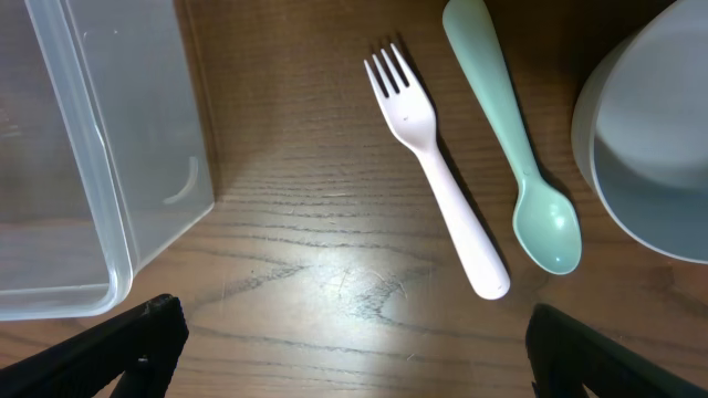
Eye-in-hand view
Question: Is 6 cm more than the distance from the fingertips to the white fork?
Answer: no

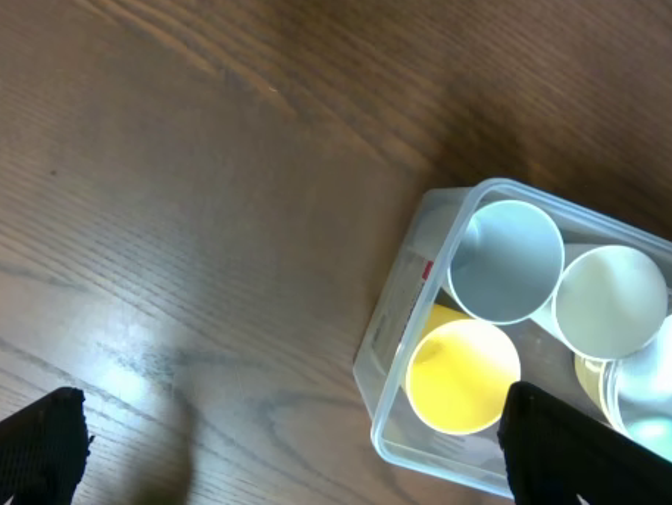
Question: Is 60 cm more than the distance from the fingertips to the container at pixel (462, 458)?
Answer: yes

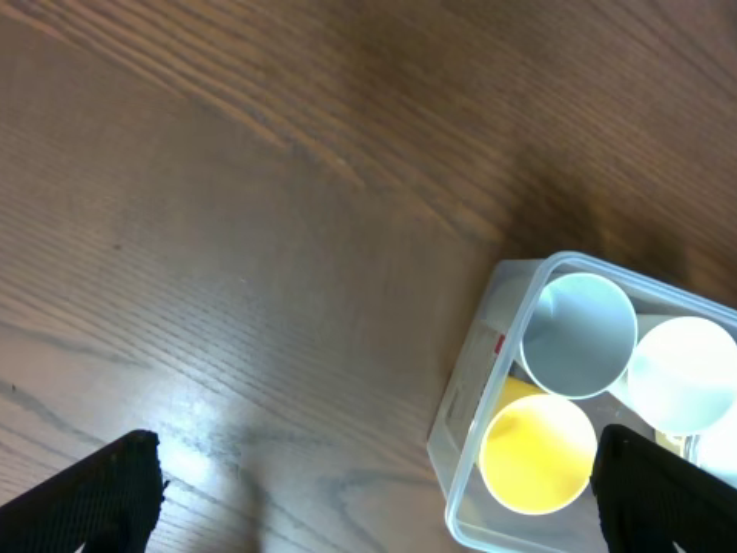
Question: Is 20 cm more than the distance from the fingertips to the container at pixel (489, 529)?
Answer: no

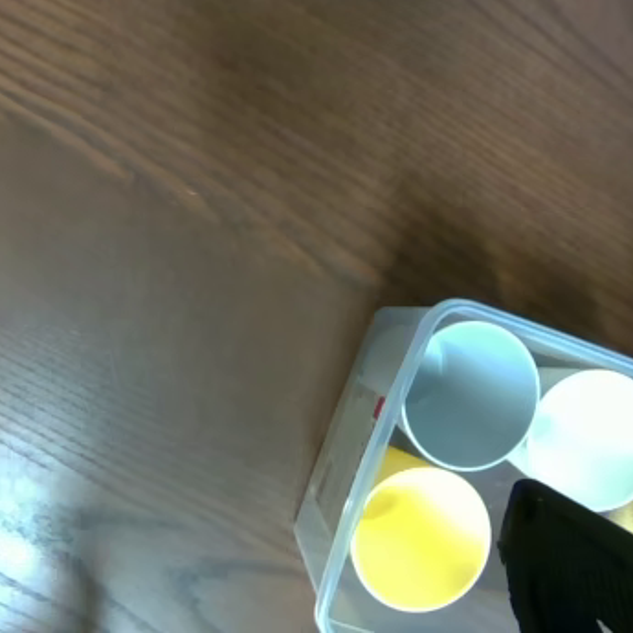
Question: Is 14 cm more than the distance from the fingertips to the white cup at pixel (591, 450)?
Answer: no

